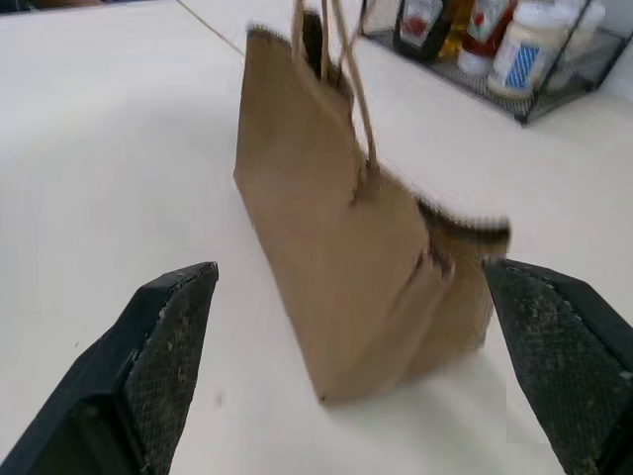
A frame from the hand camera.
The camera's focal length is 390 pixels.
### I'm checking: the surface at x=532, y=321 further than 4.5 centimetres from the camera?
Yes.

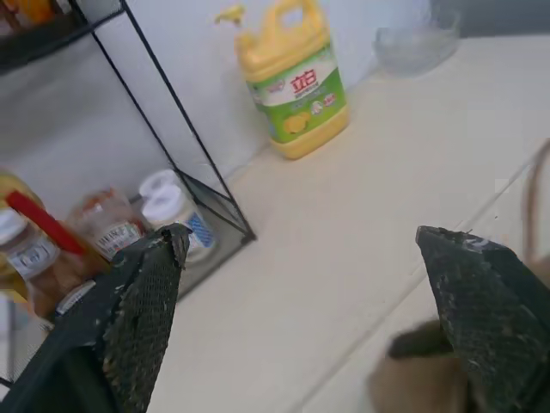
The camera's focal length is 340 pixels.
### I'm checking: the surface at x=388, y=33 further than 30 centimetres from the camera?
Yes.

